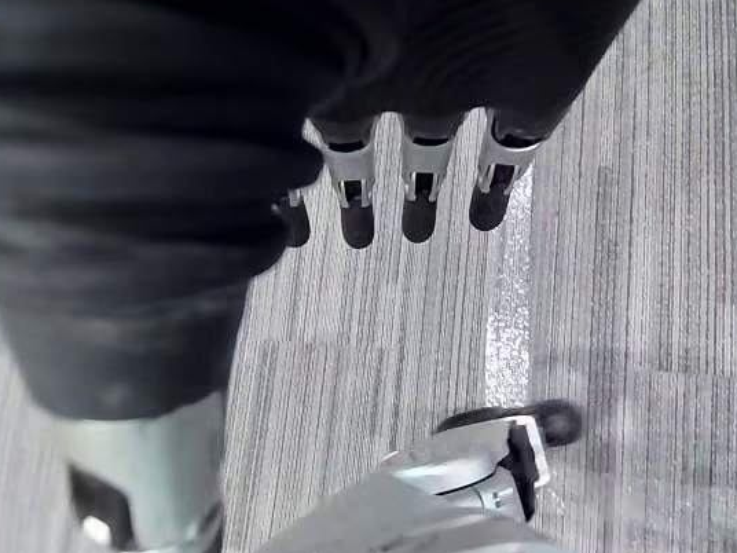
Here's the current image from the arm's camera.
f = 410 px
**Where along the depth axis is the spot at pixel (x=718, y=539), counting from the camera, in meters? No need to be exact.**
0.44 meters

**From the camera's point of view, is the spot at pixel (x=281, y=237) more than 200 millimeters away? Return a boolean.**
false

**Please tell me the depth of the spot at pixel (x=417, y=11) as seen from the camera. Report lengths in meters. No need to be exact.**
0.07 meters

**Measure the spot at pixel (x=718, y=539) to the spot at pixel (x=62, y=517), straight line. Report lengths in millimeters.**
1047 millimeters

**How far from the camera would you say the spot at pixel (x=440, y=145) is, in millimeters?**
144 millimeters

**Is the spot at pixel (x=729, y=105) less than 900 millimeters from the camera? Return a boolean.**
true

